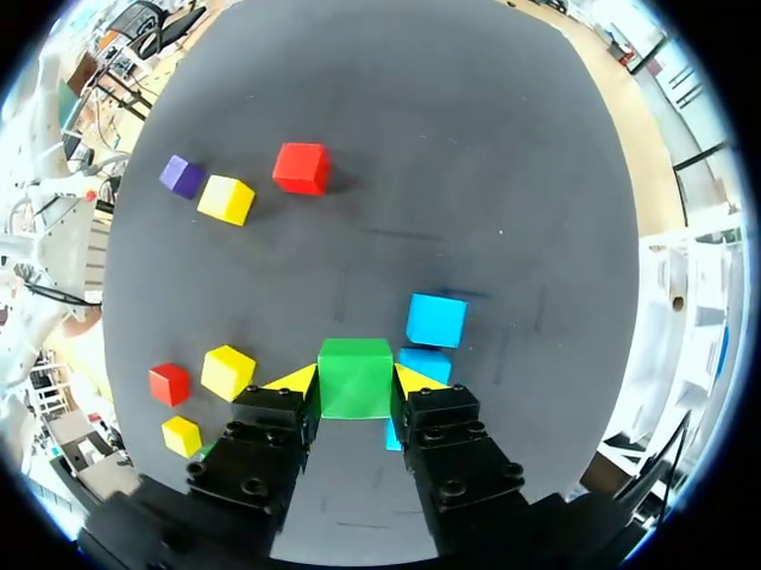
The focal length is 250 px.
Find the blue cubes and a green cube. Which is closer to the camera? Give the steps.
Blue cubes: pixel (436, 321), depth ≈ 14.6 cm
Green cube: pixel (356, 377), depth ≈ 9.3 cm
Depths: 9.3 < 14.6
Answer: green cube
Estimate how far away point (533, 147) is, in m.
0.173
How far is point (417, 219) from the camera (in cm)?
17.8
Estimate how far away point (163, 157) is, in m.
0.196
